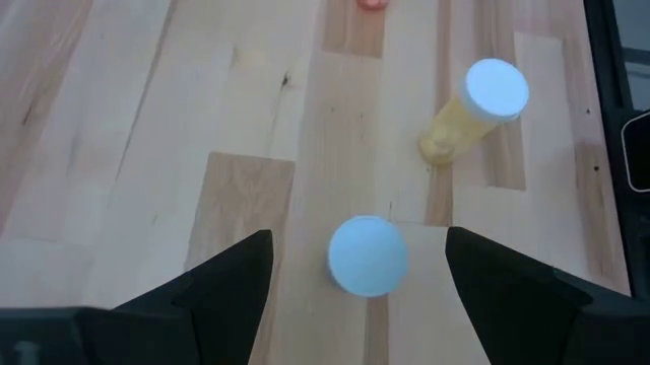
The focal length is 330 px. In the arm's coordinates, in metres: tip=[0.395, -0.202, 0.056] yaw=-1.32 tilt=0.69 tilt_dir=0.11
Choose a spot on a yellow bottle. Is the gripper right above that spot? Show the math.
Yellow bottle: at (478, 106)
Where the gripper would land: (353, 247)
Offset right in the image ≈ 0.052 m
Offset up in the image ≈ 0.056 m
Image right, in the arm's axes = (cos(yaw), sin(yaw)) = (cos(-1.32), sin(-1.32)) = (0.248, -0.969)
Image up, in the arm's axes = (-sin(yaw), cos(yaw)) = (0.969, 0.248)
Move = offset right × image right + offset up × image up = 0.052 × (0.248, -0.969) + 0.056 × (0.969, 0.248) = (0.067, -0.036) m
Goal = tip + move = (0.395, -0.202) + (0.067, -0.036) = (0.462, -0.238) m
Distance to move = √(0.067² + (-0.036)²) = 0.076 m
Lined up (within 0.02 m)? 0.076 ≥ 0.02, so no
